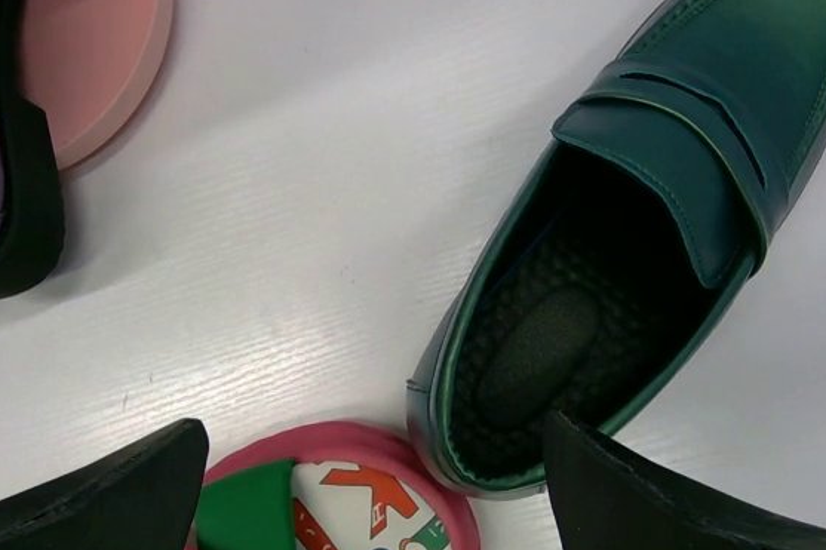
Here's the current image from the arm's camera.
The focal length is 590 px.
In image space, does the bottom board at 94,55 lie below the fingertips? No.
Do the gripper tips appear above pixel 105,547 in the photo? Yes.
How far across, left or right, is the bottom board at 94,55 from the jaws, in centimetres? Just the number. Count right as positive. -13.4
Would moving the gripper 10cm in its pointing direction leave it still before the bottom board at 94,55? Yes.
